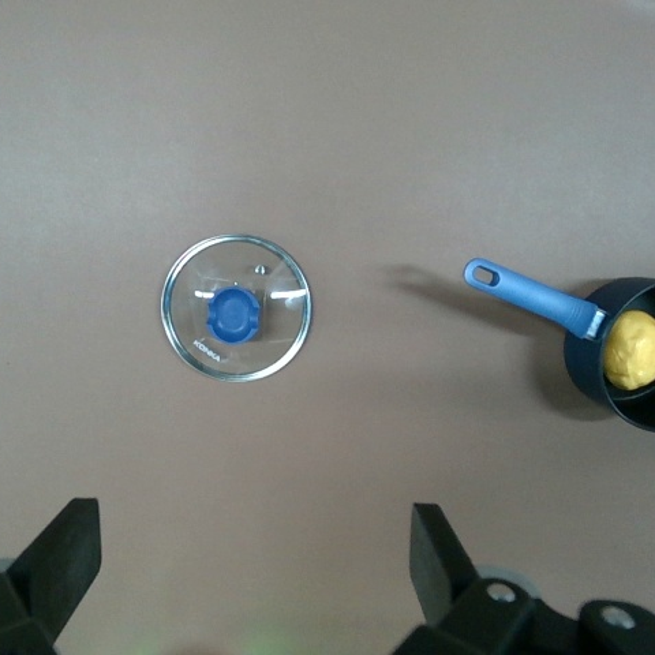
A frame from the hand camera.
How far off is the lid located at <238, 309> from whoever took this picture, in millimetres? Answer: 563mm.
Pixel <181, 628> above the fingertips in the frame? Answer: No.
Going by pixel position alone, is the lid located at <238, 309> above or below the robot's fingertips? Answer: Above.
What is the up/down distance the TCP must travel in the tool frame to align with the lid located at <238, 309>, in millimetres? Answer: Up: 53mm.
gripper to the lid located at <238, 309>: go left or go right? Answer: Left.
